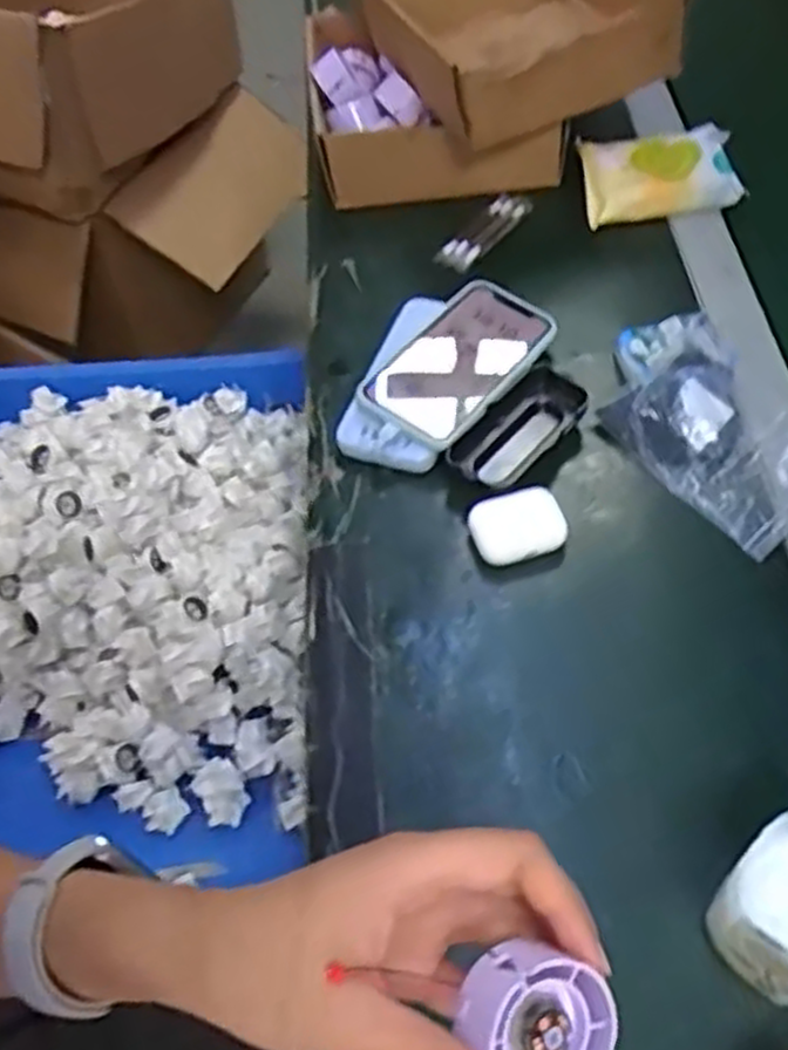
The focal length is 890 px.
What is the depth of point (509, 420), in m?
0.600
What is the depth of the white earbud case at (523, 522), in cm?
56.3
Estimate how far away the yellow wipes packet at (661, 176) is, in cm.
77.0
